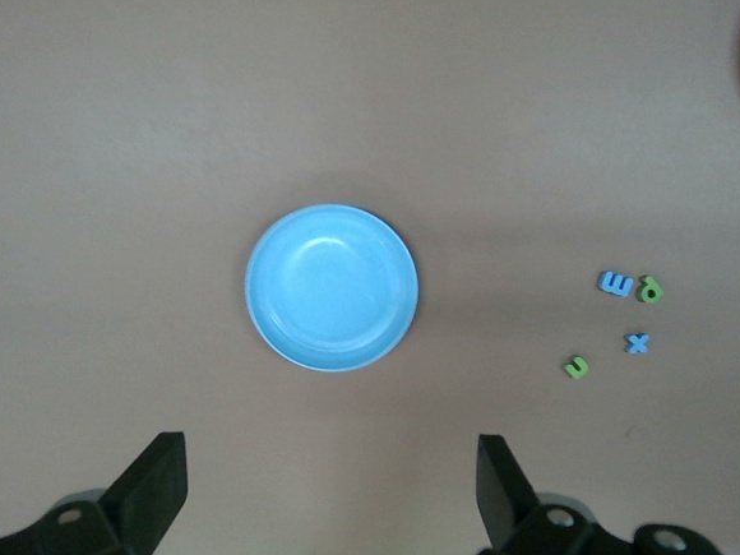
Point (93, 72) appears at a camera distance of 54.7 centimeters.
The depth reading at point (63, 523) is 10.1 centimeters.
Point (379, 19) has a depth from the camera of 54.6 centimeters.
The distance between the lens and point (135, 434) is 63.1 centimeters.
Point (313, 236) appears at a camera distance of 58.4 centimeters.
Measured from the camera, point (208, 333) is 60.9 centimeters away.
